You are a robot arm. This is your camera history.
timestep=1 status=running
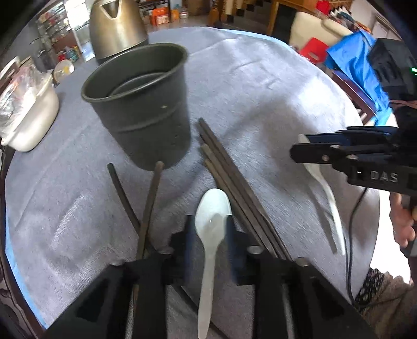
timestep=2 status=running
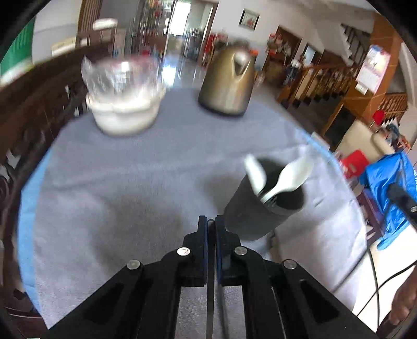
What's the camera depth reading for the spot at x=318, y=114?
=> 2264 mm.
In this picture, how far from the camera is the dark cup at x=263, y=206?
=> 161 mm.
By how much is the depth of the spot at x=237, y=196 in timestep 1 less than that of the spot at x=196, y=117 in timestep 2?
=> 269 mm.
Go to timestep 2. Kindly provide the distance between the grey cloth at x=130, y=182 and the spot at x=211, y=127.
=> 248 mm.
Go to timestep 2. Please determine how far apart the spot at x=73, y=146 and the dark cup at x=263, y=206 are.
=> 377 mm.
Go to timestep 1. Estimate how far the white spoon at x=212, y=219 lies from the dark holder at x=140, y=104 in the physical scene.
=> 107 mm.
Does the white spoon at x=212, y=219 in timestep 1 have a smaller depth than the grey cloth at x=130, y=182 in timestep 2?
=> Yep.
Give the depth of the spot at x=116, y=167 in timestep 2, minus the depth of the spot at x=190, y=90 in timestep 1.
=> 40 mm.
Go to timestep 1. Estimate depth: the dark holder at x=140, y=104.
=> 80 mm.
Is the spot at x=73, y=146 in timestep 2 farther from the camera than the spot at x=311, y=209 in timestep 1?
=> Yep.
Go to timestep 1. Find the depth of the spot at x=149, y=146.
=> 120 mm.
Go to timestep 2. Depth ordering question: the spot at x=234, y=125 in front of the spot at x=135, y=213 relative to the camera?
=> Nope.
